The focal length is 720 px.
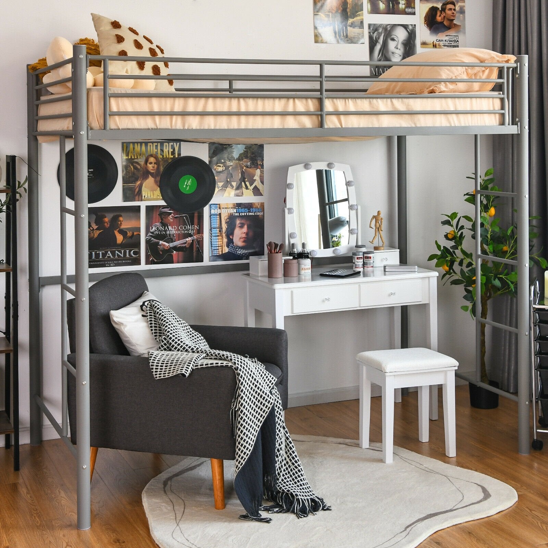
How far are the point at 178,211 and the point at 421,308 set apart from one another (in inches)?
67.2

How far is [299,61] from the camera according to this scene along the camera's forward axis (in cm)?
296

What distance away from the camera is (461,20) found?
4.44 meters

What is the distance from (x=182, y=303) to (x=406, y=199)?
1.51 metres

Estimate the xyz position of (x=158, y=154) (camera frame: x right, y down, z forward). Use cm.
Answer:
(-63, -65, 388)

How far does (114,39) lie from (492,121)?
1.81 metres

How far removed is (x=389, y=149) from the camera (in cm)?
439

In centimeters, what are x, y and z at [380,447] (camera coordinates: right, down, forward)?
(53, 87, 359)

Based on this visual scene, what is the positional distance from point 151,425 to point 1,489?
32.2 inches

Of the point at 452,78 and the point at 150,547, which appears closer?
the point at 150,547

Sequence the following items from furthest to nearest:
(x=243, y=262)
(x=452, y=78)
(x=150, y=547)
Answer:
(x=243, y=262) → (x=452, y=78) → (x=150, y=547)

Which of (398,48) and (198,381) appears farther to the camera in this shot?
(398,48)

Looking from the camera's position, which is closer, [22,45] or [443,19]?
[22,45]

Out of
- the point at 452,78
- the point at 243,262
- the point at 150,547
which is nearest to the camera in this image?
the point at 150,547

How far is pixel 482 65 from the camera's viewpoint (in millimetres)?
3098

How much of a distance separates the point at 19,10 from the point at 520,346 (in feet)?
9.72

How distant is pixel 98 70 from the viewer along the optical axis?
3246 millimetres

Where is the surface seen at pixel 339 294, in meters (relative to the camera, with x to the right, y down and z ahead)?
(0.35, 0.11, 3.81)

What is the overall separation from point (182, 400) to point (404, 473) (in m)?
1.11

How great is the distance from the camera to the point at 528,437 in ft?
11.5

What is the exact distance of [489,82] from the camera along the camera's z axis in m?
3.20

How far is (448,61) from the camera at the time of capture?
3170mm

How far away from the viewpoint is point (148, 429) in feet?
9.67
